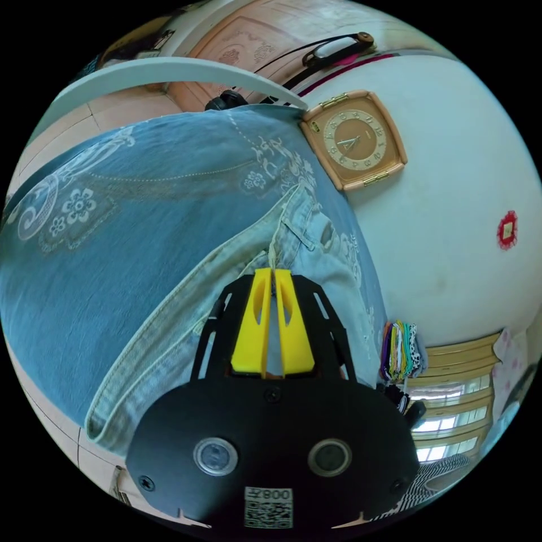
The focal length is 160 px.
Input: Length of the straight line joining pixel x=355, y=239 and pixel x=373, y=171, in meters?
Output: approx 0.371m
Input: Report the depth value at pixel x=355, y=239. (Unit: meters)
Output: Approximately 0.773m.
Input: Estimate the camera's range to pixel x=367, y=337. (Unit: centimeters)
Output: About 72.6cm from the camera.
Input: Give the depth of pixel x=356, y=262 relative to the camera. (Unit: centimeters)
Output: Pixel x=356, y=262 sits about 71.6cm away.
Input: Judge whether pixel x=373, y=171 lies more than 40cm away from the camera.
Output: yes
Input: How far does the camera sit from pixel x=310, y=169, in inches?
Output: 20.0in, roughly.
